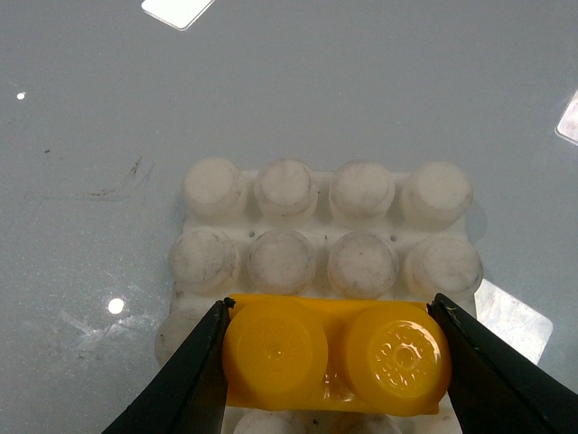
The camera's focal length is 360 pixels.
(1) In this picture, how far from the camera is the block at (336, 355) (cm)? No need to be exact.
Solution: 9cm
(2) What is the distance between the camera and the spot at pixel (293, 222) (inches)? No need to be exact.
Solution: 6in
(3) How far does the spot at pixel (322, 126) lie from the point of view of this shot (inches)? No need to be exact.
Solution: 8in
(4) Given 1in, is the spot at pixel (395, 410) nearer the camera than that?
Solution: no
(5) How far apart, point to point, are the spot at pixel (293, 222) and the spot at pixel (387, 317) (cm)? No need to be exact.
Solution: 7cm
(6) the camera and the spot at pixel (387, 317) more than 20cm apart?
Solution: no
